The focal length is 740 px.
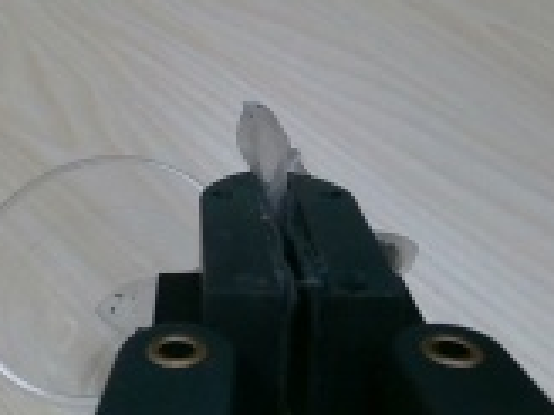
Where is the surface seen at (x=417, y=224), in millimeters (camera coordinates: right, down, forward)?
(55, 7, 300)

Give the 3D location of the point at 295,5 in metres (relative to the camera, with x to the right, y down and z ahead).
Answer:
(0.009, -0.101, 0.366)

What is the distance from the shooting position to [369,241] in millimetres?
92

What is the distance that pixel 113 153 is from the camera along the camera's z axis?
0.32 metres

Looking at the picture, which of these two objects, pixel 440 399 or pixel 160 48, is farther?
pixel 160 48

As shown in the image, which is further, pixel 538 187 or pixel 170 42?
pixel 170 42

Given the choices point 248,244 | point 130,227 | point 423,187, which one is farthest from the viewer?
point 423,187

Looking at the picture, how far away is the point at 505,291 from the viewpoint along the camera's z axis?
0.938ft

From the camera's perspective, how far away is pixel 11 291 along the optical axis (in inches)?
8.60

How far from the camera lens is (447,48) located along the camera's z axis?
13.89 inches

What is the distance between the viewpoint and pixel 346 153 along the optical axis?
0.32 metres

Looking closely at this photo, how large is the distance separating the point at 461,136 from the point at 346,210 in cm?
23.7

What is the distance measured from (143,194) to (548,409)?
0.20 m

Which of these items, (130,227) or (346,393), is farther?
(130,227)

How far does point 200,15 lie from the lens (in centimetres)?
36.2

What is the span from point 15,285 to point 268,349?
6.30 inches

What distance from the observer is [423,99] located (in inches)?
13.21

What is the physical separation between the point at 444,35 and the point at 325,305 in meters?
0.30

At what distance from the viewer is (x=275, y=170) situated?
4.79 inches

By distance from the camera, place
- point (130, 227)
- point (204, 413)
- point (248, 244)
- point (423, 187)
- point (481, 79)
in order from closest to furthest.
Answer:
point (204, 413)
point (248, 244)
point (130, 227)
point (423, 187)
point (481, 79)

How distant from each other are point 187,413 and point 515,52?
32.4 centimetres

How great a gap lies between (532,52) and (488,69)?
0.079 feet

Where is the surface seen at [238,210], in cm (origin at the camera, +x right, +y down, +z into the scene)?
(-0.6, 0.0, 10.3)
